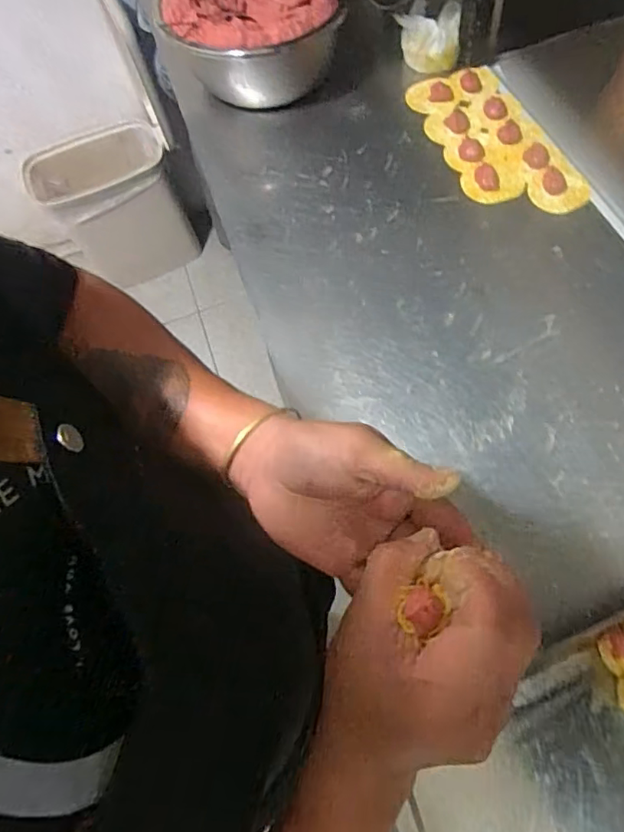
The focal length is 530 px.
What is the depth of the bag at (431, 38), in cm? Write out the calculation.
Endpoints: (449, 1), (448, 72)
Real size ≈ 11.4 cm
Size in the image = sqrt((449 - 448)^2 + (72 - 1)^2) = 71 px
Depth = focal length * real size / size in the image = 530 * 11.4 / 71 = 85.1 cm
